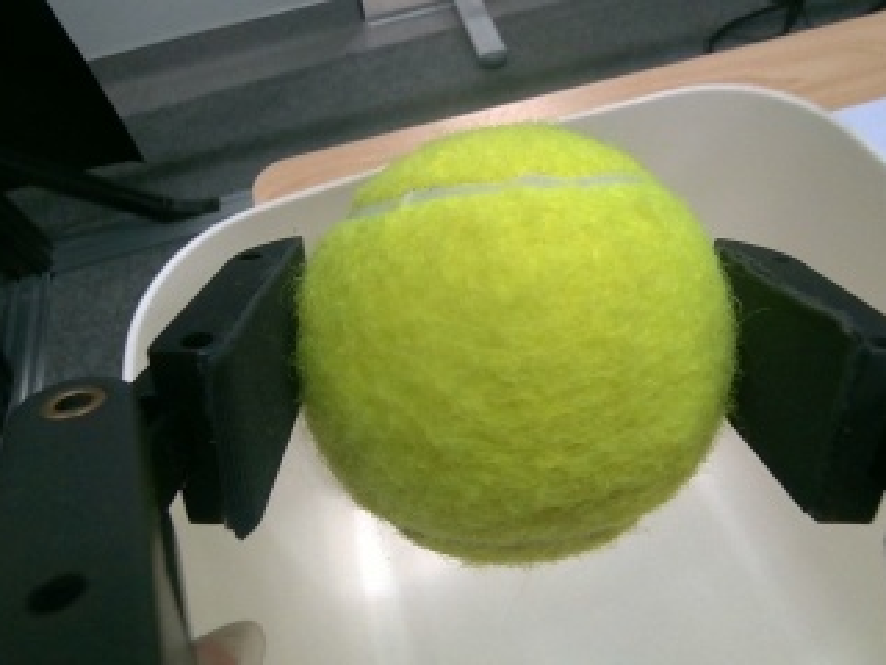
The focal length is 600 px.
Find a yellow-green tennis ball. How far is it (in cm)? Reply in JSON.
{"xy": [519, 328], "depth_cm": 7.8}
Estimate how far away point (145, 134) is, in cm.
143.4
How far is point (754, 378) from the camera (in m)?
0.098
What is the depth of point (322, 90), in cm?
148.2
